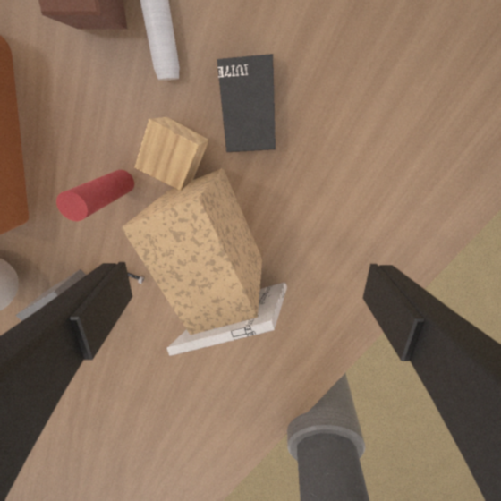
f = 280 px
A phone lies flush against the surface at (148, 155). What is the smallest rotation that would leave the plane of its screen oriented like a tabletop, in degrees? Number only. 0
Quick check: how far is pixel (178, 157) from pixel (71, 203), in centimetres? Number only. 7
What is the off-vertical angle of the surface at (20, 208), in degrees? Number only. 0
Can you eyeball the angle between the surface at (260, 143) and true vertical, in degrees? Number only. 90
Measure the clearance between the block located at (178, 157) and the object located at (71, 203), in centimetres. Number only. 2
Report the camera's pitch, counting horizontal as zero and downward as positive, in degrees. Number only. 62
